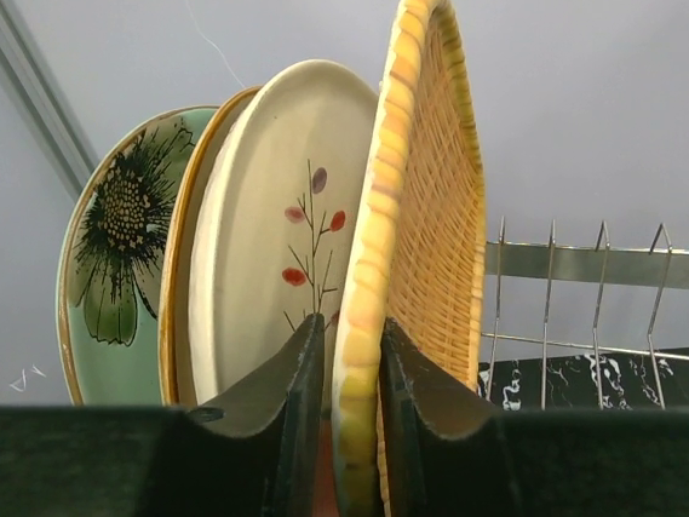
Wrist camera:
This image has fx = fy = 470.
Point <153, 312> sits 0.197 meters from the camera.
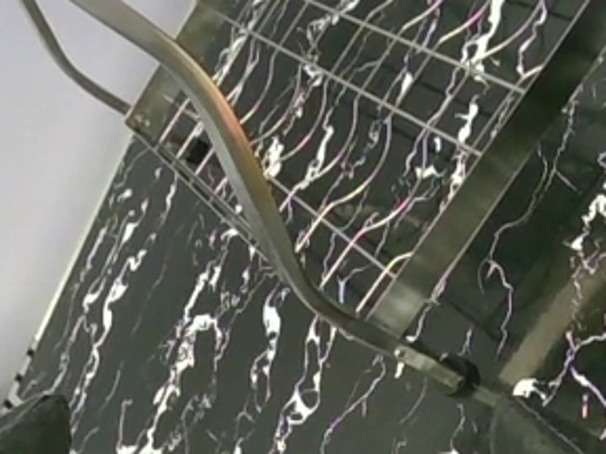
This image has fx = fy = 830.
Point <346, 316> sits 0.387 meters from the camera.
